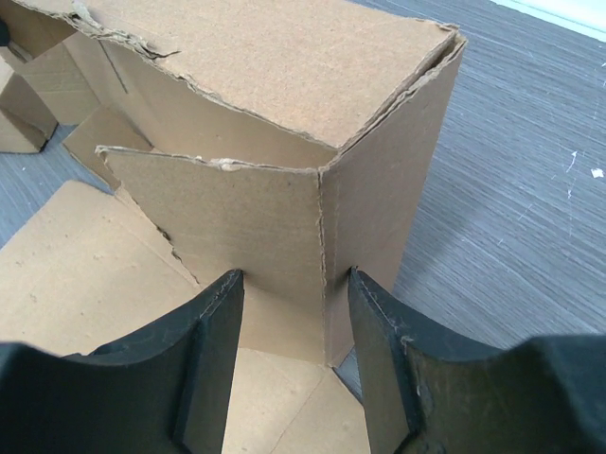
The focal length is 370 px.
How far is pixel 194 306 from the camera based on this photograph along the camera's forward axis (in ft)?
0.338

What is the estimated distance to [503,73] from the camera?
30.0 cm

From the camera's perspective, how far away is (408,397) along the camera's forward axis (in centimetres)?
6.7

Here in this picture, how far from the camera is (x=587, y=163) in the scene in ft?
0.845

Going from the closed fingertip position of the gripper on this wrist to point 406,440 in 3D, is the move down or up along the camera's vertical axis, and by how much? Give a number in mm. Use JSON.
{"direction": "down", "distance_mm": 24}

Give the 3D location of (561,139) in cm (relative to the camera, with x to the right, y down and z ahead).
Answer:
(19.2, -6.7, 26.8)

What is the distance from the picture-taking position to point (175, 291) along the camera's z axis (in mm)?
292

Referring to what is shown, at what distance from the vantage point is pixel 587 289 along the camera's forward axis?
22.8 cm

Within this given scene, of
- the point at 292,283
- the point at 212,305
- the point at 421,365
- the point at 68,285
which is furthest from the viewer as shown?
the point at 68,285

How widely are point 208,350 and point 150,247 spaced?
0.243 meters

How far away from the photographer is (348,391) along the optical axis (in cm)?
23.8

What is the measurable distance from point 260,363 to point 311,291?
13.7 centimetres

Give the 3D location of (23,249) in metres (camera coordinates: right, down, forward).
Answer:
(-0.258, 0.017, 0.346)

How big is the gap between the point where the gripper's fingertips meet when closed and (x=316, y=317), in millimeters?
25

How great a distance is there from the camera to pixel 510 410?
0.041 metres

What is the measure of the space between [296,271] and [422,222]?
0.546 ft

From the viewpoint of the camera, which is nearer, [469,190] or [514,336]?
[514,336]

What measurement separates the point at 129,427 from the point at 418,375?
4.7cm

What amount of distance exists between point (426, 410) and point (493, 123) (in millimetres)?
284

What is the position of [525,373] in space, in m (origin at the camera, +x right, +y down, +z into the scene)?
(0.024, 0.015, 0.038)

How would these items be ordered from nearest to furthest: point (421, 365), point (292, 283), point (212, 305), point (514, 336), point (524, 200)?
point (421, 365), point (212, 305), point (292, 283), point (514, 336), point (524, 200)

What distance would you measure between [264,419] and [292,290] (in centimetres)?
14.0

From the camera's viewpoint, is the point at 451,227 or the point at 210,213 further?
the point at 451,227

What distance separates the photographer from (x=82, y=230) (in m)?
0.338

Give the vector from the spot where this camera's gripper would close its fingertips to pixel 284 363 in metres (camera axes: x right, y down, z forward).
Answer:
(-0.007, 0.072, 0.103)

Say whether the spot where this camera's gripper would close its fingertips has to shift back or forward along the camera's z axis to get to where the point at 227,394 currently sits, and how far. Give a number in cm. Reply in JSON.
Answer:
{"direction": "back", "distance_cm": 3.2}

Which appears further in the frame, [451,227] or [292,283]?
[451,227]
